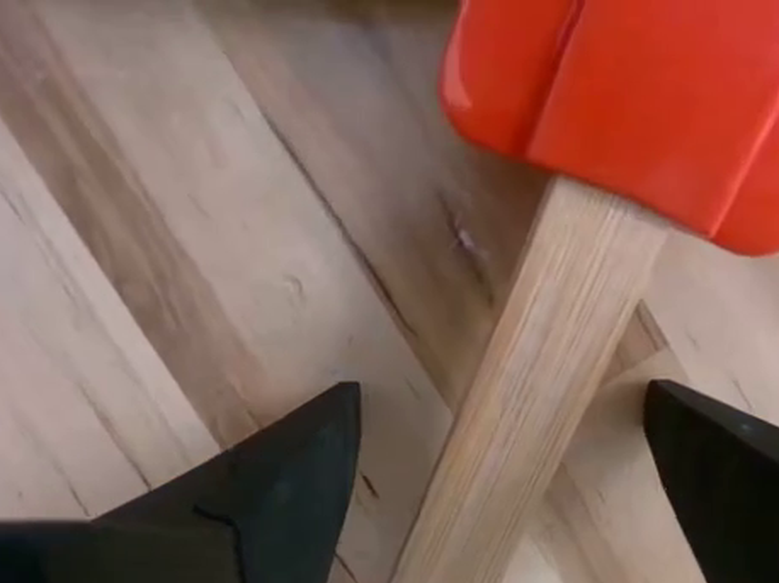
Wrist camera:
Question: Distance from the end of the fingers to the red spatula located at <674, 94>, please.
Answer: 0.065 m.

